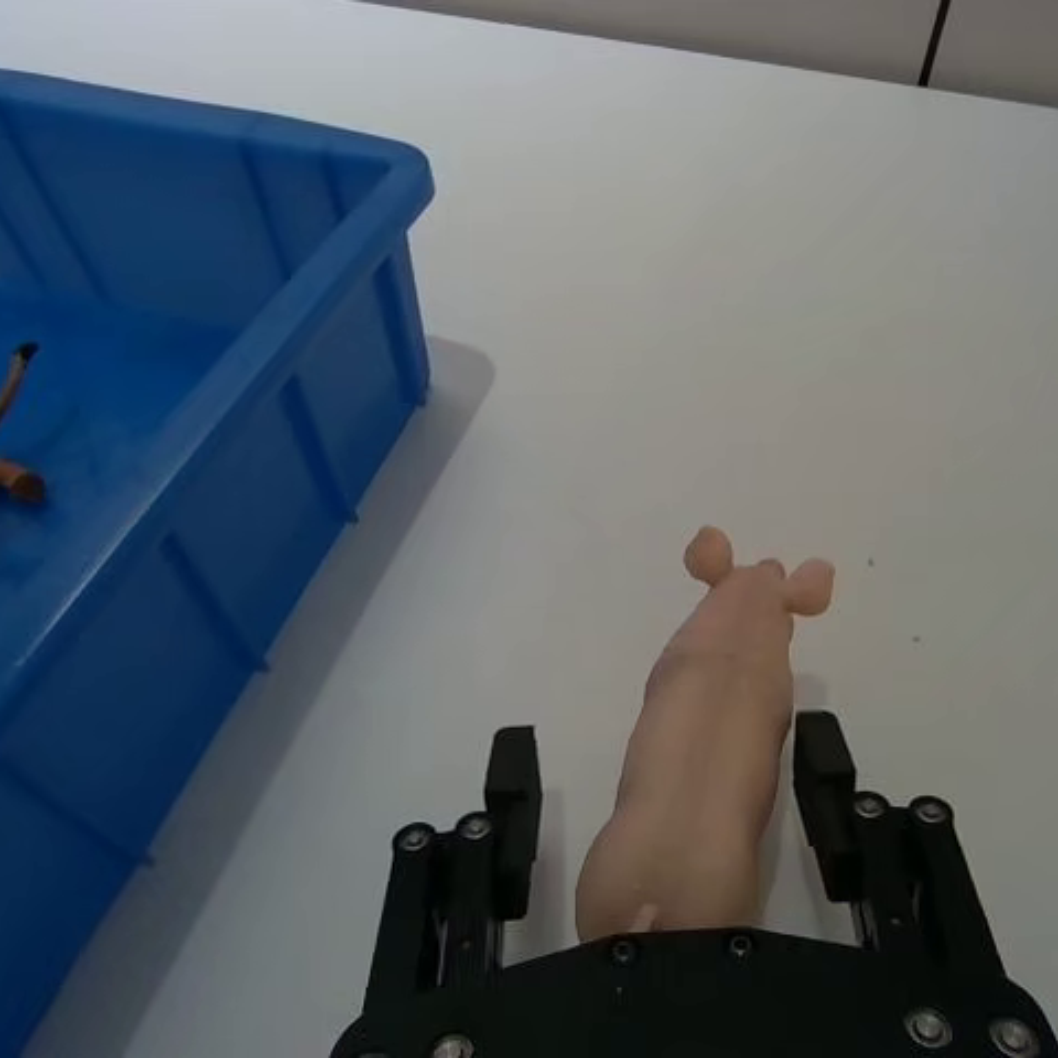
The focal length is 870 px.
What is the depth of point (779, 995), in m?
0.105
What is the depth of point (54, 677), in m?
0.133
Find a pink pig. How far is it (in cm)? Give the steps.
Position in the image: (721, 662)
Opposite edges: (634, 729), (778, 773)
Apparent span = √((778 − 634)² + (773 − 729)²) = 151 px
Actual span ≈ 2.9 cm
Distance = focal length × actual span / apparent span = 870 × 2.9 / 151 = 16.7 cm
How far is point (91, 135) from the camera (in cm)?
23.4
